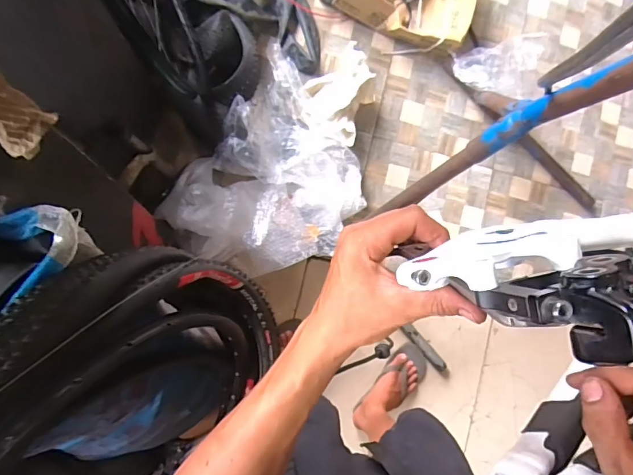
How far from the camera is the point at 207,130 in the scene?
1.15m

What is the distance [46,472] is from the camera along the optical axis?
852 millimetres

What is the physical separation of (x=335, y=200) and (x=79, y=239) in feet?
2.51

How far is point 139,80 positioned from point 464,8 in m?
0.89

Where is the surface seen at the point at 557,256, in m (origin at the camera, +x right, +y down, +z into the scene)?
(0.134, 0.011, 0.238)

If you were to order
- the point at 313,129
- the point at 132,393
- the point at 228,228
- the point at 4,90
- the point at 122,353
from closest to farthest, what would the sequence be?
the point at 4,90 → the point at 122,353 → the point at 132,393 → the point at 228,228 → the point at 313,129

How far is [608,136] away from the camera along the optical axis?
138.9cm

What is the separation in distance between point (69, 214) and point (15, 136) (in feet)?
0.46

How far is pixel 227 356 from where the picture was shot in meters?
0.80

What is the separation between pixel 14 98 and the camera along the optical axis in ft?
1.25

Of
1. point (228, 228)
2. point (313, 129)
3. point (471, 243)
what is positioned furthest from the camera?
point (313, 129)

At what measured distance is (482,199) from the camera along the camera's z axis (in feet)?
4.39

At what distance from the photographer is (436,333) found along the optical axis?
1307mm

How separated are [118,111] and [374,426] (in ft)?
3.15

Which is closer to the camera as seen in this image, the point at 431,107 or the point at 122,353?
the point at 122,353

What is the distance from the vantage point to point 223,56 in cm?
116.8

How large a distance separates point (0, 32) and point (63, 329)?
15.84 inches

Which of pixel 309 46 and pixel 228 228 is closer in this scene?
pixel 228 228

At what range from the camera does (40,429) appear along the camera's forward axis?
0.42 metres

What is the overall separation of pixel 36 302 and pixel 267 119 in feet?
2.76

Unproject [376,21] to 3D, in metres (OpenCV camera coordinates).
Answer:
(0.173, -0.625, 1.252)

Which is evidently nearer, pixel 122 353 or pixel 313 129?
pixel 122 353

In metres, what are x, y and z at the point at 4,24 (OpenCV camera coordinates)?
(-0.405, -0.276, 0.574)
